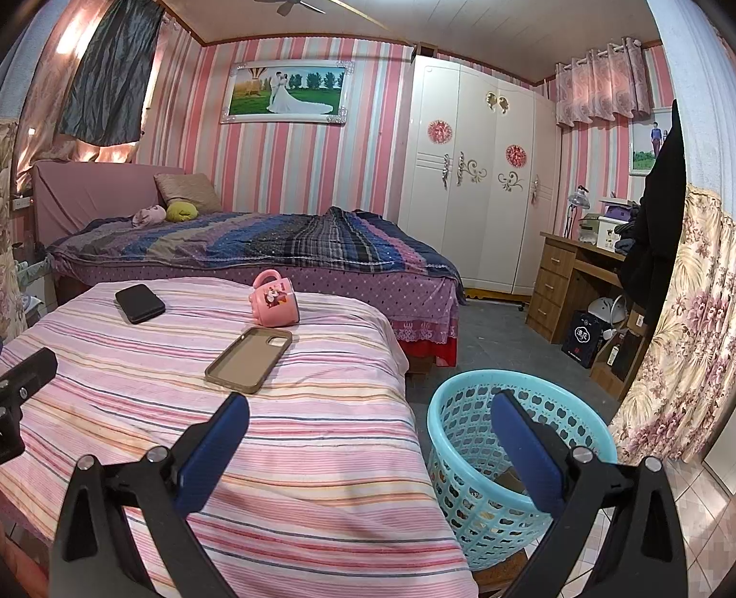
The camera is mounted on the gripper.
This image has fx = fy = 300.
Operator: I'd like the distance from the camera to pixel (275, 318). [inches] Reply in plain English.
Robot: The camera sees pixel (275, 318) at a depth of 17.9 in.
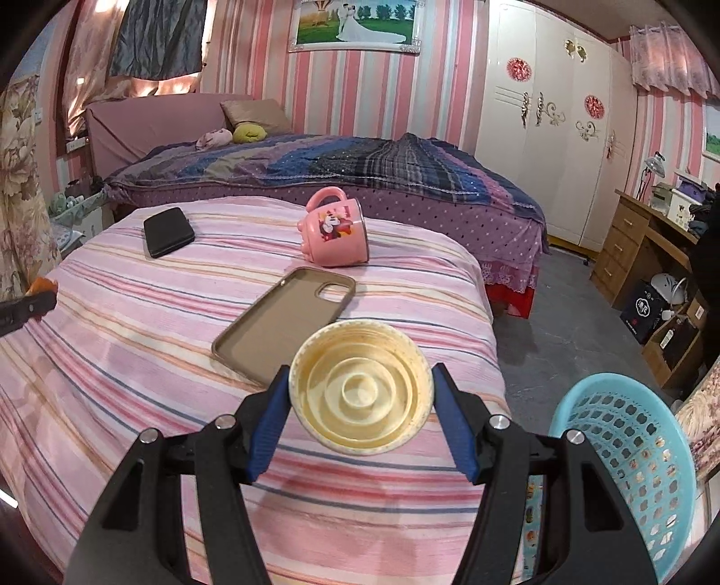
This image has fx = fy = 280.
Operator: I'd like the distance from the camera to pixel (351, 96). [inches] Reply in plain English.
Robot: The camera sees pixel (351, 96) at a depth of 87.9 in.
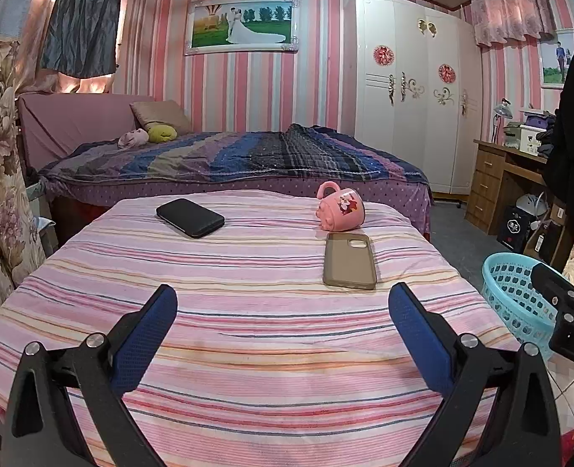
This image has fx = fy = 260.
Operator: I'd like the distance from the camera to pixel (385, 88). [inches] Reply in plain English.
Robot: The camera sees pixel (385, 88) at a depth of 81.0 in.
